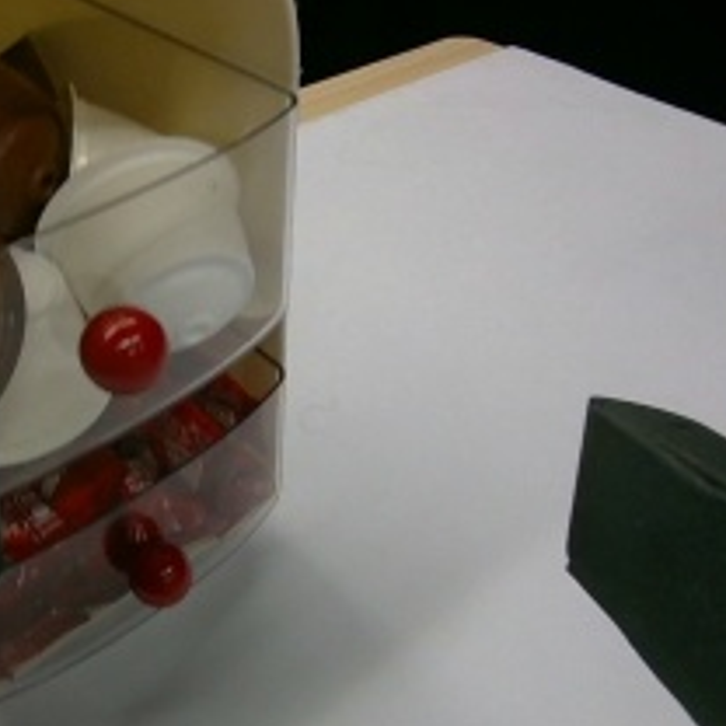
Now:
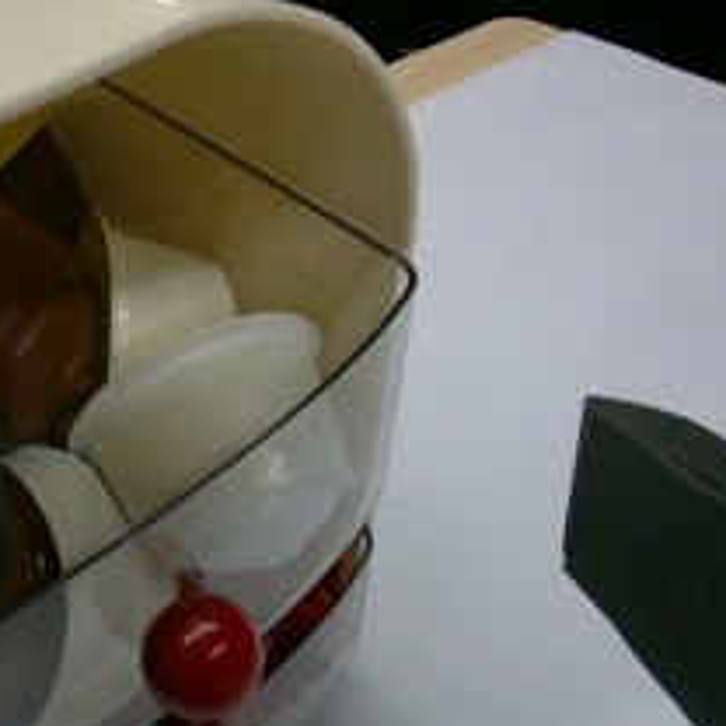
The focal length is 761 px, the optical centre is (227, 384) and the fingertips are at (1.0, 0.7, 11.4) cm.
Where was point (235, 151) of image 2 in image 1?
[159, 27]
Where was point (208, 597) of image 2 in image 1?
[127, 306]
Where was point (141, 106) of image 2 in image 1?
[101, 8]
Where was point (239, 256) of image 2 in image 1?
[171, 122]
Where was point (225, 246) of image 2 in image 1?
[161, 115]
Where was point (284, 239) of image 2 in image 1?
[206, 108]
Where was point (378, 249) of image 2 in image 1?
[263, 83]
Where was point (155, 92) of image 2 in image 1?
out of view
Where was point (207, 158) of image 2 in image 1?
[145, 41]
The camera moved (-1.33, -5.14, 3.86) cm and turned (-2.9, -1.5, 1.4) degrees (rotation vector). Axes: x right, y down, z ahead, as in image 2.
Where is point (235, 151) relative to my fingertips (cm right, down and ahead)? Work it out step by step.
Match in image 1: (159, 27)
Lens distortion: small
Corrected for the turn = (159, 27) rotated by (2.9, 1.5, -1.4) degrees = (168, -19)
Shift in y = -19 - 151 = -170 px
Pixels from centre = -19 - 384 = -403 px
Depth = (focal length * move down - pixels from centre * move ahead) / shift = (761 * (-5.14) - (-403) * 3.86) / (-170) = (-3911.54 - (-1555.58)) / (-170) = -2355.96 / (-170) = 13.9 cm
Right of the camera = (x - centre x) * depth / focal length = (235 - 227) * 13.9 / 761 = 0.1 cm
Down from the camera = (y - centre y) * depth / focal length = (151 - 384) * 13.9 / 761 = -4.3 cm
Offset = (right, down, depth) - fingertips = (0.1, -4.3, 13.9) - (1.0, 0.7, 11.4) = (-0.9, -5.0, 2.5) cm
Between the fingers? no
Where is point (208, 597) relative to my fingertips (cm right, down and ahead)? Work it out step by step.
Match in image 1: (127, 306)
Lens distortion: small
Corrected for the turn = (127, 306) rotated by (2.9, 1.5, -1.4) degrees = (144, 269)
Shift in y = 269 - 597 = -328 px
Pixels from centre = 269 - 384 = -115 px
Depth = (focal length * move down - pixels from centre * move ahead) / shift = (761 * (-5.14) - (-115) * 3.86) / (-328) = (-3911.54 - (-443.9)) / (-328) = -3467.64 / (-328) = 10.6 cm
Right of the camera = (x - centre x) * depth / focal length = (208 - 227) * 10.6 / 761 = -0.3 cm
Down from the camera = (y - centre y) * depth / focal length = (597 - 384) * 10.6 / 761 = 3.0 cm
Offset = (right, down, depth) - fingertips = (-0.3, 3.0, 10.6) - (1.0, 0.7, 11.4) = (-1.3, 2.3, -0.8) cm
Between the fingers? no
